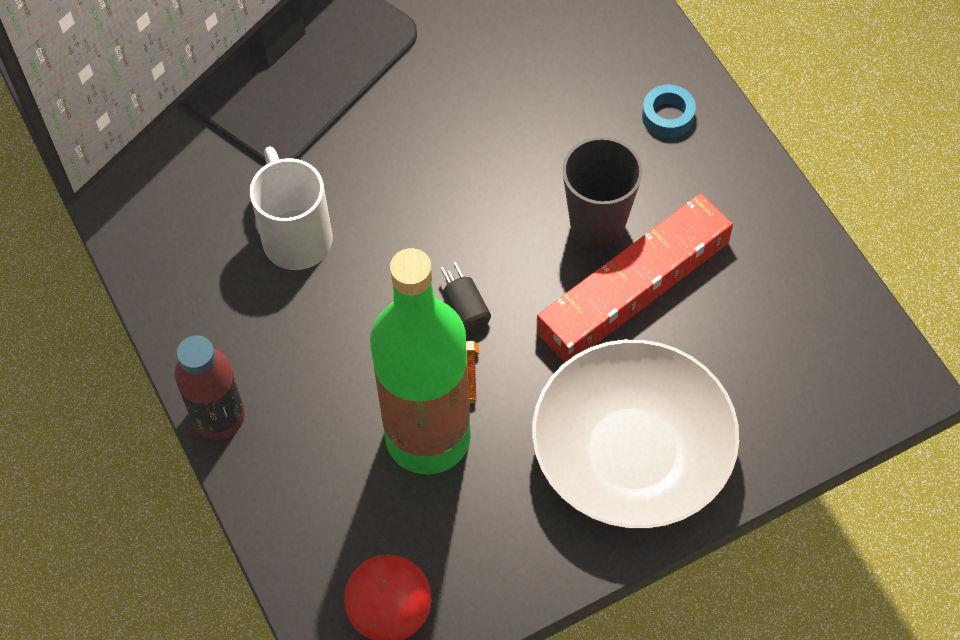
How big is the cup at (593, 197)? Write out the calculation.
Actual size ≈ 10.5 cm
Edges: (578, 242), (613, 138)
Size in the image = √((613 - 578)² + (242 - 138)²) = 110 px
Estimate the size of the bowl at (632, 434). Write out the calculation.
Actual size ≈ 17.7 cm
Edges: (533, 434), (738, 434)
Size in the image = 738 - 533 = 205 px
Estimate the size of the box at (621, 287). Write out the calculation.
Actual size ≈ 20.5 cm
Edges: (547, 343), (721, 214)
Size in the image = √((721 - 547)² + (343 - 214)²) = 217 px
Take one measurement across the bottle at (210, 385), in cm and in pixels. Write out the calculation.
Actual size ≈ 4.6 cm
Edges: (182, 397), (233, 377)
Size in the image = √((233 - 182)² + (397 - 377)²) = 55 px
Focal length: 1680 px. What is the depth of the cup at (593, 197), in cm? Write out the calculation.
Depth = focal length · actual size / size in the image = 1680 · 10.5 / 110 = 160.4 cm
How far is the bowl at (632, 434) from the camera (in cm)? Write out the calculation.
Depth = focal length · actual size / size in the image = 1680 · 17.7 / 205 = 145.1 cm
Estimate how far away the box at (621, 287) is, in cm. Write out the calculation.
Depth = focal length · actual size / size in the image = 1680 · 20.5 / 217 = 158.7 cm
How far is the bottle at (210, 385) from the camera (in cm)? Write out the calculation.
Depth = focal length · actual size / size in the image = 1680 · 4.6 / 55 = 140.5 cm
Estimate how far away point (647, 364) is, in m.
1.498
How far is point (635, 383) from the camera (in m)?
1.503
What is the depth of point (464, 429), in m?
1.443
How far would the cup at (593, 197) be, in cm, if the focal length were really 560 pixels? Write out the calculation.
Depth = focal length · actual size / size in the image = 560 · 10.5 / 110 = 53.5 cm
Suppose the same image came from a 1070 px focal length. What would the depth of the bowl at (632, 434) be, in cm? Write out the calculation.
Depth = focal length · actual size / size in the image = 1070 · 17.7 / 205 = 92.4 cm
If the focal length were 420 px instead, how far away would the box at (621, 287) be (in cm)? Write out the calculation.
Depth = focal length · actual size / size in the image = 420 · 20.5 / 217 = 39.7 cm
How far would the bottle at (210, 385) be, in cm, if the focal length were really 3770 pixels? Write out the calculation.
Depth = focal length · actual size / size in the image = 3770 · 4.6 / 55 = 315.3 cm
